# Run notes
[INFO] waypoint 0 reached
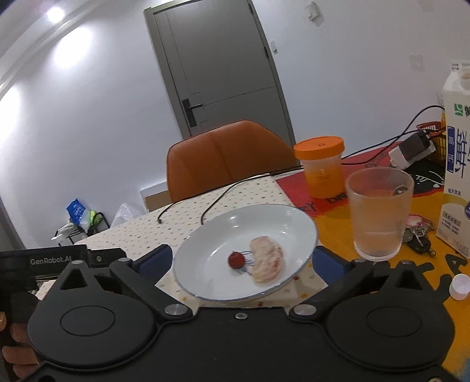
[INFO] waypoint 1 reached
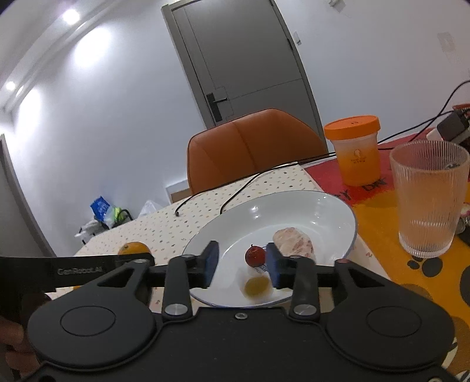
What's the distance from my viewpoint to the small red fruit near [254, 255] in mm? 242 millimetres.
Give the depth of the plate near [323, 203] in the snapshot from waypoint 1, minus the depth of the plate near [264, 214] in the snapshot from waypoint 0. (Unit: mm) -102 millimetres.
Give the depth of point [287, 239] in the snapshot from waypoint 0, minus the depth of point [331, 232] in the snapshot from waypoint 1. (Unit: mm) 89 millimetres.
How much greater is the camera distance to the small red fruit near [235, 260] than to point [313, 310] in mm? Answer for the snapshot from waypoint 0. 241 millimetres.
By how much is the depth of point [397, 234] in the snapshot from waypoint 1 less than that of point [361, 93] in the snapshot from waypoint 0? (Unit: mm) 554 millimetres.
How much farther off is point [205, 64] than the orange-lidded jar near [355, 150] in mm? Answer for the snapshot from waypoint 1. 1169 millimetres.
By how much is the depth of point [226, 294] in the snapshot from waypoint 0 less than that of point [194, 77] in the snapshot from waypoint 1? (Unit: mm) 1262 millimetres.
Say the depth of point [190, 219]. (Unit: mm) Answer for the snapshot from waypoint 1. 457 millimetres.
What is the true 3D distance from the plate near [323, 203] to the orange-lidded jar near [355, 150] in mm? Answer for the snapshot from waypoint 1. 122 millimetres.
